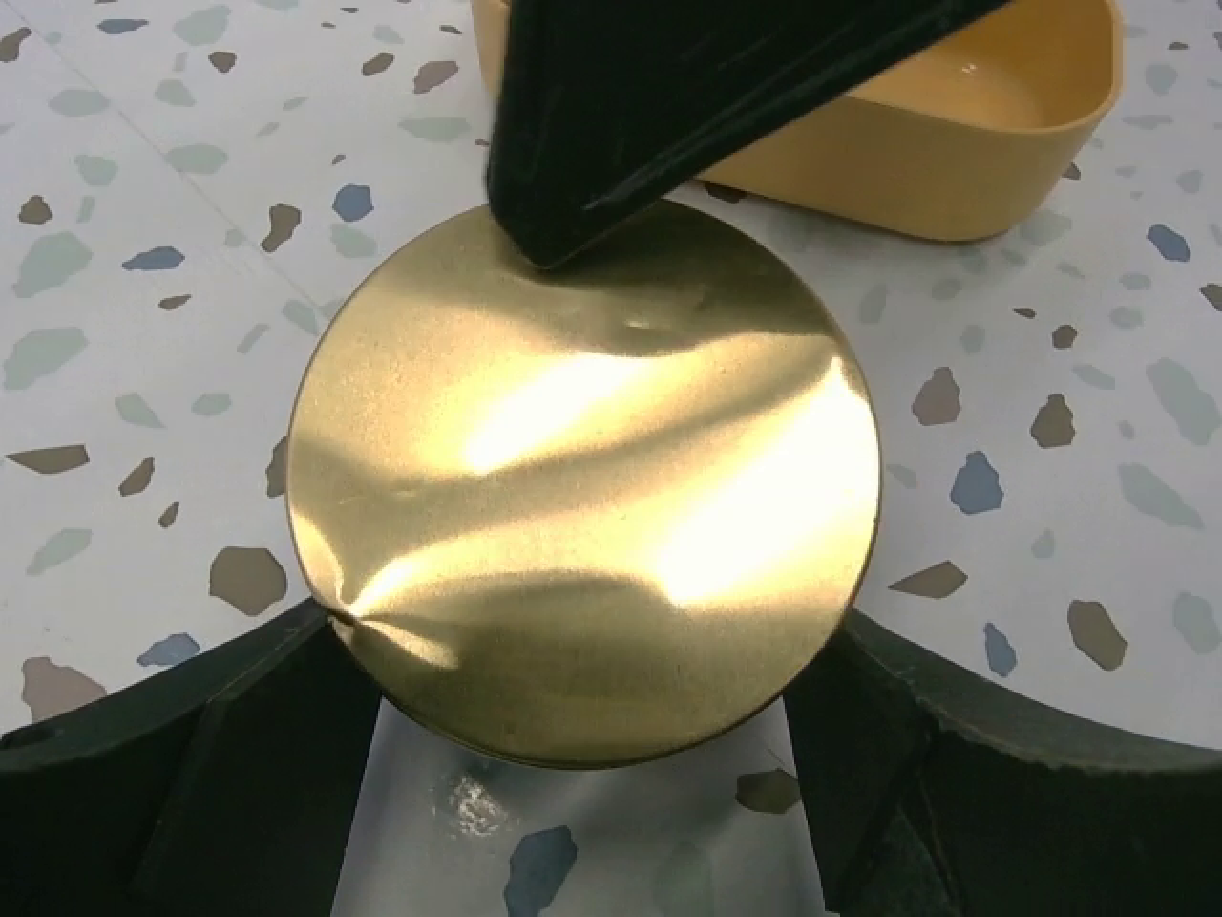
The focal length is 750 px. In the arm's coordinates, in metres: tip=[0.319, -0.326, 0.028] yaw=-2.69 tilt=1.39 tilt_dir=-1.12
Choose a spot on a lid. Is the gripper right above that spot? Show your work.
Lid: pixel (583, 478)
Spot straight below the gripper: (582, 587)
Error right in the picture ≈ 0.002 m
Error up in the picture ≈ -0.005 m (as if seen from straight overhead; perspective puts the point's pixel above the landing spot)
Picture right, in the arm's axes = (cos(yaw), sin(yaw)) = (cos(-2.69), sin(-2.69)) = (-0.900, -0.436)
Picture up, in the arm's axes = (-sin(yaw), cos(yaw)) = (0.436, -0.900)
Move = error right × picture right + error up × picture up = 0.002 × (-0.900, -0.436) + (-0.005) × (0.436, -0.900) = (-0.004, 0.004) m
Target = tip + move = (0.319, -0.326) + (-0.004, 0.004) = (0.315, -0.322) m
Distance to move = √((-0.004)² + 0.004²) = 0.006 m
Lined up (within 0.02 m)? 0.006 < 0.02, so yes
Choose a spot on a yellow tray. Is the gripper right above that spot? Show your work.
Yellow tray: pixel (955, 144)
Spot straight below the gripper: (582, 587)
Error right in the picture ≈ 0.094 m
Error up in the picture ≈ 0.114 m
Picture right, in the arm's axes = (cos(yaw), sin(yaw)) = (cos(-2.69), sin(-2.69)) = (-0.900, -0.436)
Picture up, in the arm's axes = (-sin(yaw), cos(yaw)) = (0.436, -0.900)
Move = error right × picture right + error up × picture up = 0.094 × (-0.900, -0.436) + 0.114 × (0.436, -0.900) = (-0.035, -0.144) m
Target = tip + move = (0.319, -0.326) + (-0.035, -0.144) = (0.284, -0.470) m
Distance to move = √((-0.035)² + (-0.144)²) = 0.148 m
Lined up (within 0.02 m)? 0.148 ≥ 0.02, so no
